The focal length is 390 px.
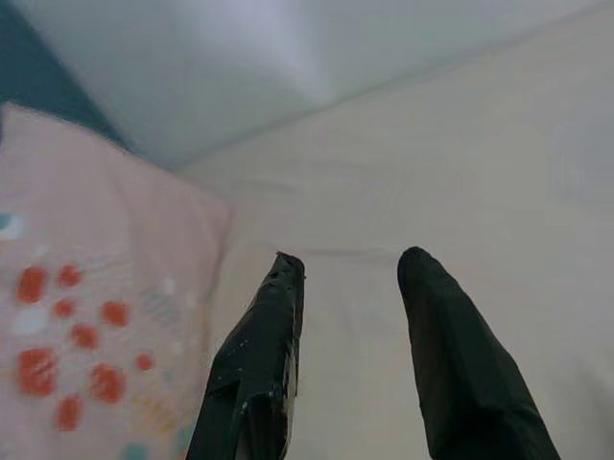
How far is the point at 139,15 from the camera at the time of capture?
0.80 m

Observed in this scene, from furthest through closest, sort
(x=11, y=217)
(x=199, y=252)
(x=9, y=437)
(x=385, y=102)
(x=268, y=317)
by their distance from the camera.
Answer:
(x=385, y=102)
(x=199, y=252)
(x=11, y=217)
(x=9, y=437)
(x=268, y=317)

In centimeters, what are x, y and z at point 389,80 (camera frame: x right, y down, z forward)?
(17.7, -33.6, 87.4)

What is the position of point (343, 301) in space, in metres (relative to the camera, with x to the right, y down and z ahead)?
(0.044, 0.093, 0.508)

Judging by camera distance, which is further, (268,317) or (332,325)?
(332,325)

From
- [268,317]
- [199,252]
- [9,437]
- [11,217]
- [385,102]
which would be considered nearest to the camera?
[268,317]

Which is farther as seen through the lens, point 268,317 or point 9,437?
point 9,437

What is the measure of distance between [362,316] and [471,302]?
1.358ft

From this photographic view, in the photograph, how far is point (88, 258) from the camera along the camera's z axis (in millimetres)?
450

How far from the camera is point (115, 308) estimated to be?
0.43m

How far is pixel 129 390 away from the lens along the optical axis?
0.39 metres

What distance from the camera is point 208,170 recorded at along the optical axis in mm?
903

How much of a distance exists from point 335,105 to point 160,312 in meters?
0.62

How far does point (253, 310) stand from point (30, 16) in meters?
0.99

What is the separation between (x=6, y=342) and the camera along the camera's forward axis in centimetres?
36.9

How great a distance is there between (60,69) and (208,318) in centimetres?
63.3

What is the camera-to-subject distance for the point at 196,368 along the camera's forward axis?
452 millimetres

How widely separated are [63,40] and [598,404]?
1.05m

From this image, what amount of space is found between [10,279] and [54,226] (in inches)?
3.03

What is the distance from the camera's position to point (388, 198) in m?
0.61

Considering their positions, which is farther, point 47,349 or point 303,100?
point 303,100

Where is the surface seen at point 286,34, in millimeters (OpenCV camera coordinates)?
(-50, -410, 813)

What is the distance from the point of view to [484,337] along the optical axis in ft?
0.23
